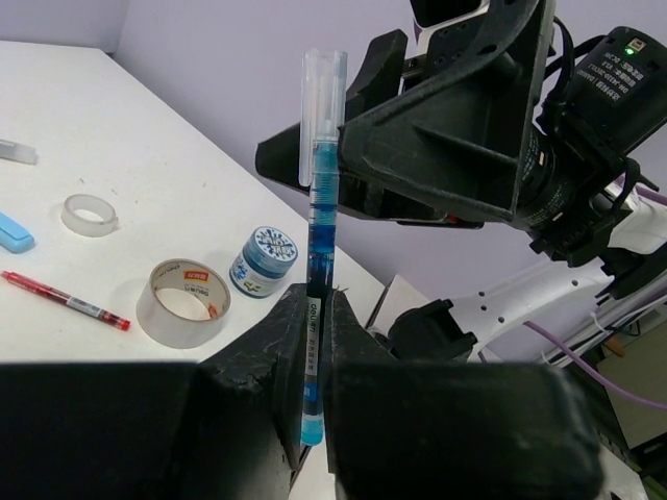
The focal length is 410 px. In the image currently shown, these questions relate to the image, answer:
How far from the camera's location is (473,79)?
15.9 cm

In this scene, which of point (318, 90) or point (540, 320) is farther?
point (540, 320)

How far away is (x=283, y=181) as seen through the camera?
16.7cm

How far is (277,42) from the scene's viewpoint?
26.98 inches

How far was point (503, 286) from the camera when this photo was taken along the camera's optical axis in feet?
1.510

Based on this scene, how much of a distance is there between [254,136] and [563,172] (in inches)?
24.21

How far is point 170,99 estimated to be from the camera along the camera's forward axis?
0.789m

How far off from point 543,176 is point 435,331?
24.7 centimetres

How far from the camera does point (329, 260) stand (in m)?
0.143

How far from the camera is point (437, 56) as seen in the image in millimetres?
206

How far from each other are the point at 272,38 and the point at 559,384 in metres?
0.762

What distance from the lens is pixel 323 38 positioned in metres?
0.660

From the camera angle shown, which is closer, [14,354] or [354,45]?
[14,354]

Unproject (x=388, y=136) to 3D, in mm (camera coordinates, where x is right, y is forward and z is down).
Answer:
(18, 133, -38)

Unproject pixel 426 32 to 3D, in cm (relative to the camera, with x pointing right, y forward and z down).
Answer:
(5.1, 22.2, -12.1)

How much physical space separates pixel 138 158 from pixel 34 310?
0.303 m

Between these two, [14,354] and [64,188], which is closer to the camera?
[14,354]

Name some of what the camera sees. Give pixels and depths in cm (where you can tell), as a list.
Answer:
- wide tape roll (184, 302): 45.8 cm
- blue pen (321, 188): 13.7 cm
- smaller clear tape roll (89, 216)
- red pen (66, 300): 37.3 cm
